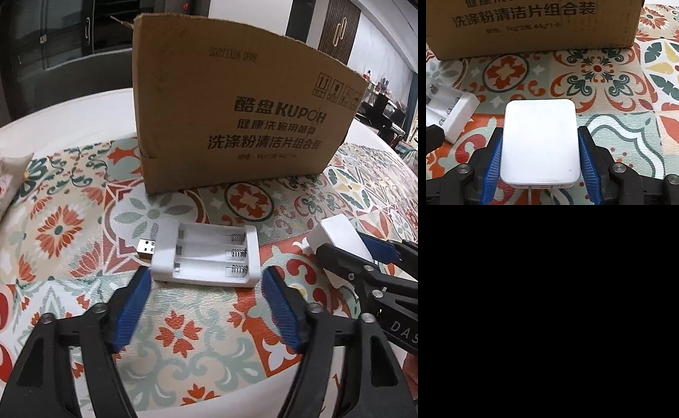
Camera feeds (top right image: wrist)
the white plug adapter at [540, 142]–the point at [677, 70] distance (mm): 160
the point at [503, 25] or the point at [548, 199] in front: point at [548, 199]
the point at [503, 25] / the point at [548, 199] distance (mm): 149
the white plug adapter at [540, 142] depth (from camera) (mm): 105
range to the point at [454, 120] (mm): 140
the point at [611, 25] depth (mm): 162
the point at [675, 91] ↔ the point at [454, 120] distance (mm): 196
